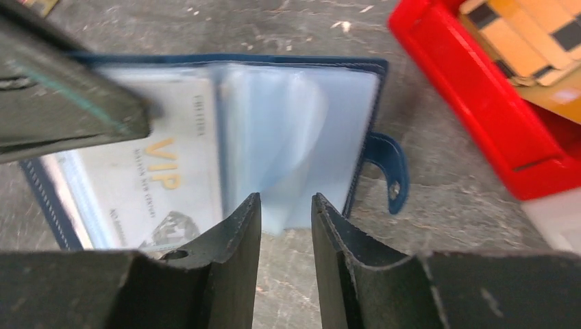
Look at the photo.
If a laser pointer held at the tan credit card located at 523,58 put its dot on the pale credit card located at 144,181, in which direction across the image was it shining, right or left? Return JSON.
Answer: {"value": "left"}
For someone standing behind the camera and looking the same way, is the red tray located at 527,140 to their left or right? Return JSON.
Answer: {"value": "right"}
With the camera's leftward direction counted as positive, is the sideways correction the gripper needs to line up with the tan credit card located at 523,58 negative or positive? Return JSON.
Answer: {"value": "negative"}
